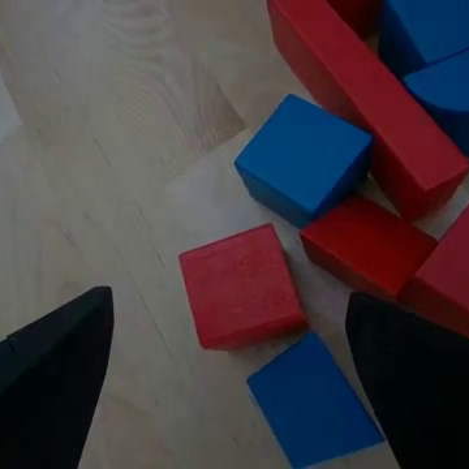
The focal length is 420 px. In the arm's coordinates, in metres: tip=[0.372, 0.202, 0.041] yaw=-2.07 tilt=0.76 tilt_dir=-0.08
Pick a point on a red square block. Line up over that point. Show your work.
Red square block: pixel (241, 283)
Spot straight below the gripper: (240, 313)
Offset right in the image ≈ 0.001 m
Offset up in the image ≈ 0.009 m
Image right, in the arm's axes = (cos(yaw), sin(yaw)) = (cos(-2.07), sin(-2.07)) = (-0.479, -0.878)
Image up, in the arm's axes = (-sin(yaw), cos(yaw)) = (0.878, -0.479)
Move = offset right · image right + offset up · image up = 0.001 · (-0.479, -0.878) + 0.009 · (0.878, -0.479) = (0.007, -0.005) m
Goal = tip + move = (0.372, 0.202) + (0.007, -0.005) = (0.379, 0.197) m
Length of the move = √(0.007² + (-0.005)²) = 0.009 m
Lined up before moving (within 0.02 m)? 0.009 < 0.02, so yes
